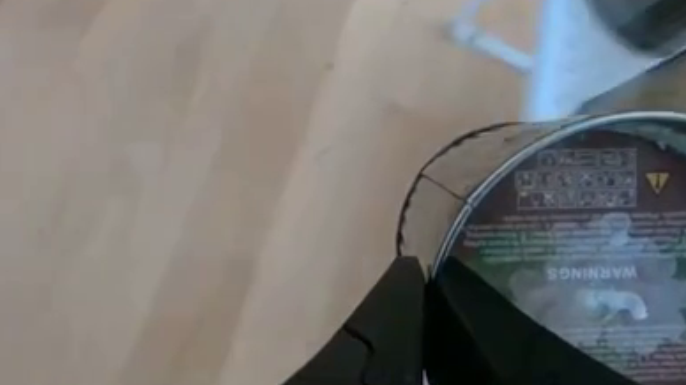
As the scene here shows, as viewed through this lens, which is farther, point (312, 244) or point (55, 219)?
point (312, 244)

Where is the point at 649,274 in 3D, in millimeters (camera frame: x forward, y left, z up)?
(117, -64, -17)

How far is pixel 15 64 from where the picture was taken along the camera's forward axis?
0.318 metres

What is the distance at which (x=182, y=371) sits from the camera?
1.001 feet

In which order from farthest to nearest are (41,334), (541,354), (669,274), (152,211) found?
(152,211) > (41,334) > (669,274) > (541,354)

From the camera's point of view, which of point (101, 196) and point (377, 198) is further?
point (377, 198)

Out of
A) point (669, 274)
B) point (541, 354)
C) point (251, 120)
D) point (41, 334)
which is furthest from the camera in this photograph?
point (251, 120)

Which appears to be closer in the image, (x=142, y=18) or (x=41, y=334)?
(x=41, y=334)

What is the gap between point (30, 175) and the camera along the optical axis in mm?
306

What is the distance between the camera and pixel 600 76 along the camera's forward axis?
0.272 m

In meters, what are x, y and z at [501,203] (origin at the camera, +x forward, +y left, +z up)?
(0.117, -0.033, -0.002)

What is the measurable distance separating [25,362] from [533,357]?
28.7 cm

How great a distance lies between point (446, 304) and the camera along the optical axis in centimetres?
8.4

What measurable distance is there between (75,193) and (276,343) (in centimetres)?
13.6

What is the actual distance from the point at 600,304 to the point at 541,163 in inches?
1.25

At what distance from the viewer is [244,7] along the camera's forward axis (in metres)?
0.375

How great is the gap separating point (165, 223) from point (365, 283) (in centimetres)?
12.2

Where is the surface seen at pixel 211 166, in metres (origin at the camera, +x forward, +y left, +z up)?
(0.340, 0.077, 0.015)

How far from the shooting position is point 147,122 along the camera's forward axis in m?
0.334

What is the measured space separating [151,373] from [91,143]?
0.129 meters

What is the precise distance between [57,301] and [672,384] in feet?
0.910

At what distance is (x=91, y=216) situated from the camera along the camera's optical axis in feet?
1.019

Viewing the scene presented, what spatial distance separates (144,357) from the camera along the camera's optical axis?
301 millimetres
